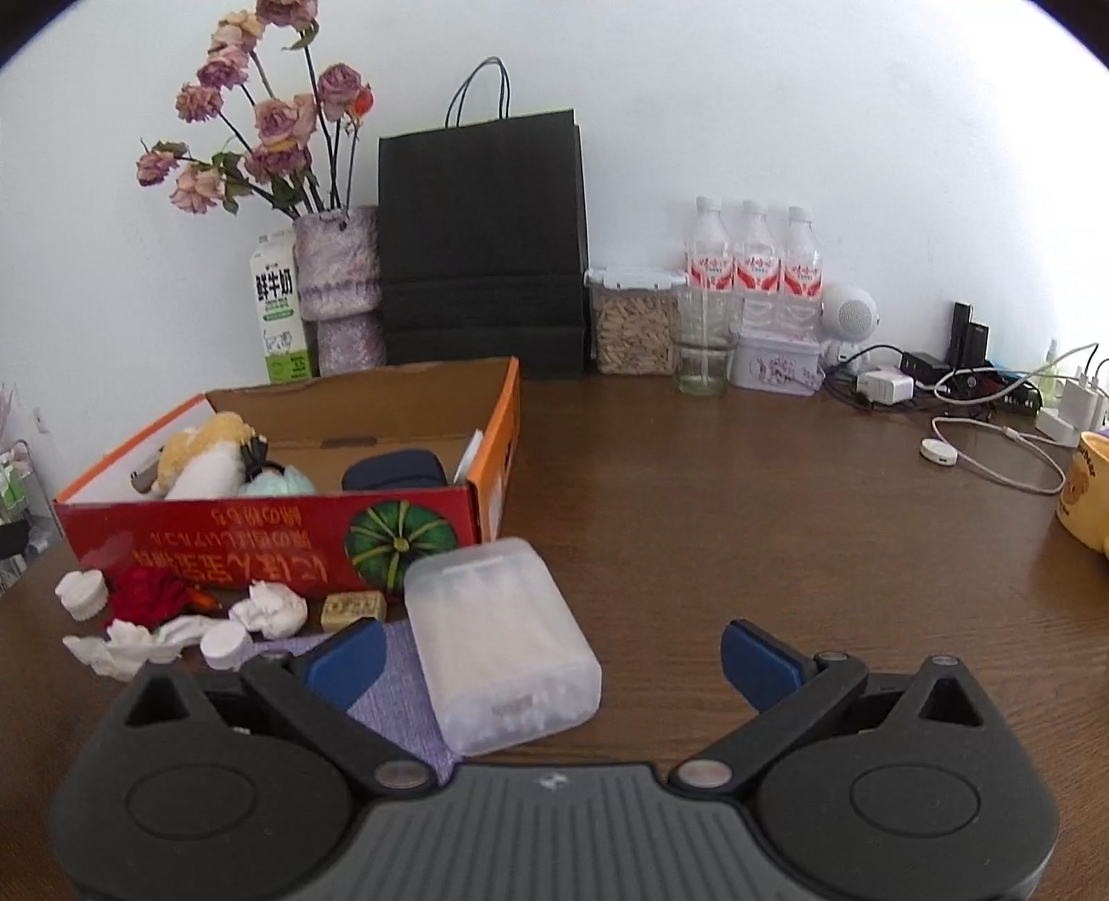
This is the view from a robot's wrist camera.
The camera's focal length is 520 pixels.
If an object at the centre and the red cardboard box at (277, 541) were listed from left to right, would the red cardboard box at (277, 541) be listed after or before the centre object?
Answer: Before.
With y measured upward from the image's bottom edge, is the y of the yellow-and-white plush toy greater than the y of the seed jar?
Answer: No.
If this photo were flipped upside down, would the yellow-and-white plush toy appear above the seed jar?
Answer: Yes.
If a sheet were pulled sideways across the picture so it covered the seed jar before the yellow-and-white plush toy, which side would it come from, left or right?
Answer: Right.
